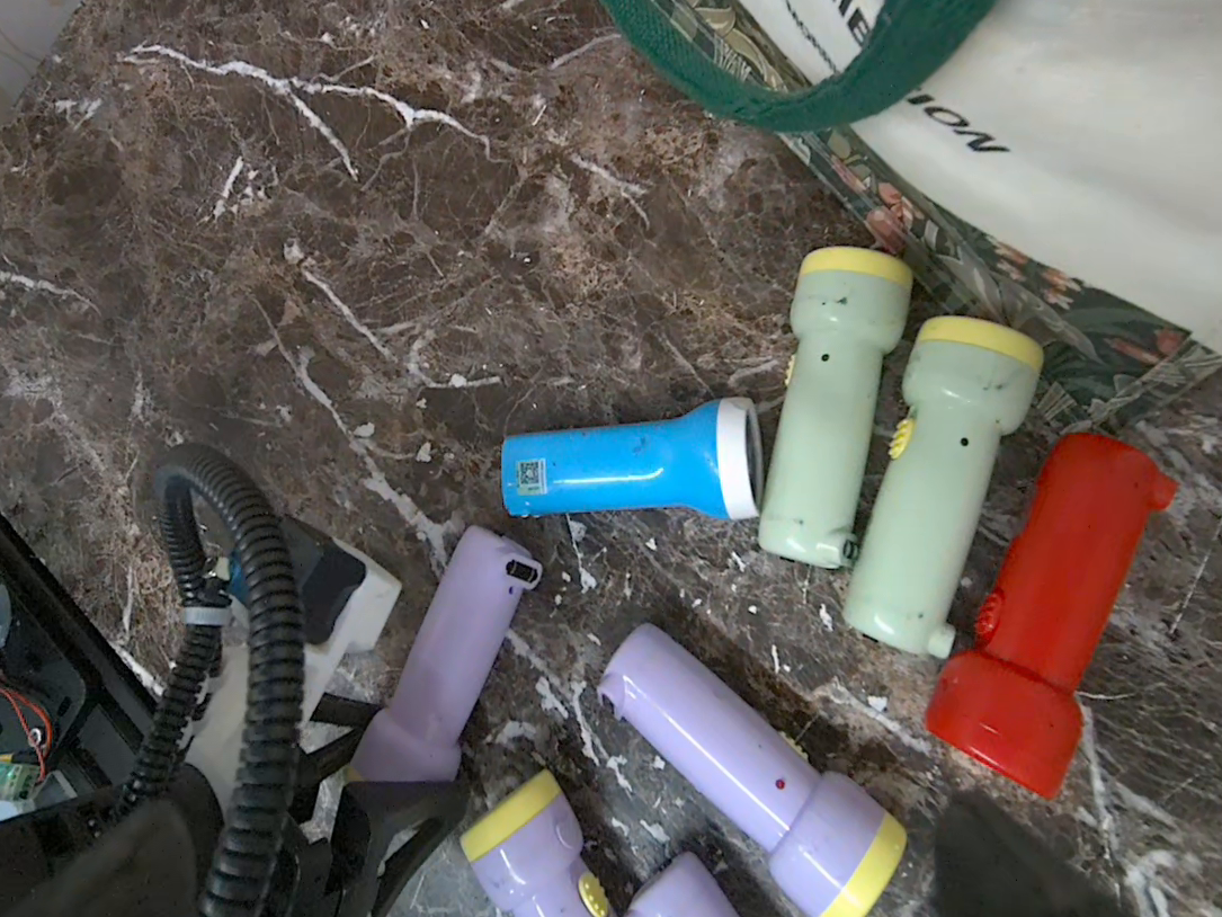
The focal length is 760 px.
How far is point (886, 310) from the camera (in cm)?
30.5
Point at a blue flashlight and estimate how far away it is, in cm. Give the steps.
Location: (674, 463)
Opposite edges: (501, 457), (760, 457)
Size in the image = 760 - 501 = 259 px
Actual size ≈ 11.7 cm
Distance = focal length · actual size / size in the image = 760 · 11.7 / 259 = 34.3 cm
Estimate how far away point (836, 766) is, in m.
0.311
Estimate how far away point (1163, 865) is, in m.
0.272
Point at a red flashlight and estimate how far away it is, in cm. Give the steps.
Location: (1005, 712)
Opposite edges: (986, 765), (1120, 442)
Size in the image = √((1120 - 986)² + (765 - 442)²) = 350 px
Actual size ≈ 11.9 cm
Distance = focal length · actual size / size in the image = 760 · 11.9 / 350 = 25.8 cm
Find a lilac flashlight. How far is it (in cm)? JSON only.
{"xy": [831, 839], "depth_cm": 26.8}
